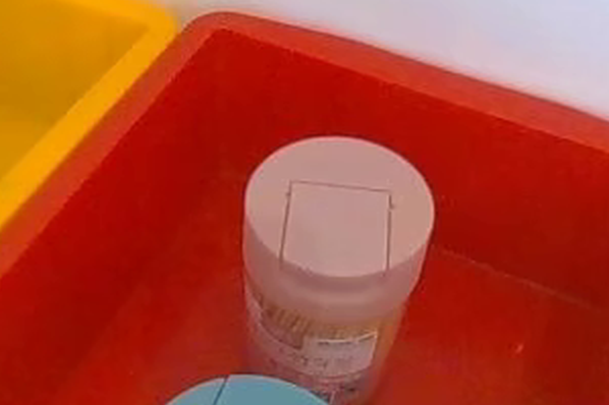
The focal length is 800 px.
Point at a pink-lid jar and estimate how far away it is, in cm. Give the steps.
Position in the image: (337, 206)
Endpoints: (244, 232), (407, 297)
Size in pixels = √((407 − 244)² + (297 − 232)²) = 175 px
Actual size ≈ 4.6 cm
Depth = focal length × actual size / size in pixels = 800 × 4.6 / 175 = 21.0 cm
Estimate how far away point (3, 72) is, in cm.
33.2
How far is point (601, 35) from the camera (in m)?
0.237
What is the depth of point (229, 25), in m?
0.276
